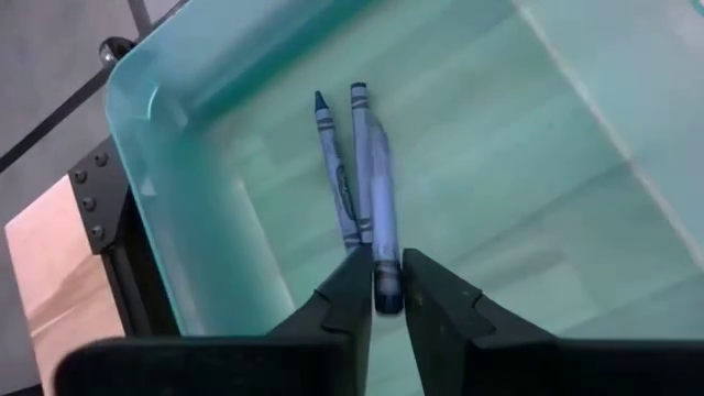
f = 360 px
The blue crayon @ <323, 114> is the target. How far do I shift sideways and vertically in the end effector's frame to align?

2.7 cm to the left / 3.4 cm up

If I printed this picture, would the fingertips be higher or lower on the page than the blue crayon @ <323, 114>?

lower

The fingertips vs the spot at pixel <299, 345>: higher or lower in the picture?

higher

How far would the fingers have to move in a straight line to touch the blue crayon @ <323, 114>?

approximately 10.1 cm

